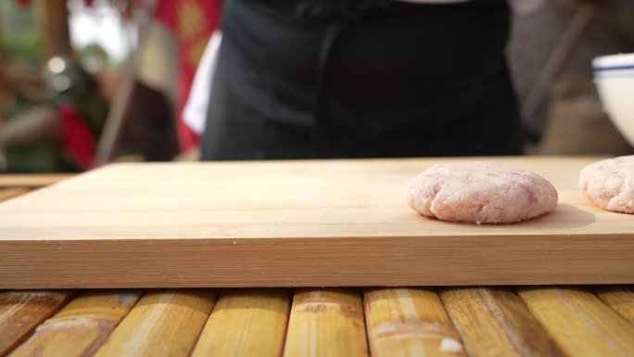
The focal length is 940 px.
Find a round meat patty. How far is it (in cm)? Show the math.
Location: (481, 194)
Edges: (409, 190), (555, 196)
Size in the image = sqrt((555 - 409)^2 + (196 - 190)^2) = 146 px
Physical size ≈ 8.8 cm
Distance from the camera = focal length * physical size / size in the image = 940 * 8.8 / 146 = 56.7 cm
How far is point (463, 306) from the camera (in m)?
0.538
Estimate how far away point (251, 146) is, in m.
0.827
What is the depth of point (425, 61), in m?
0.795
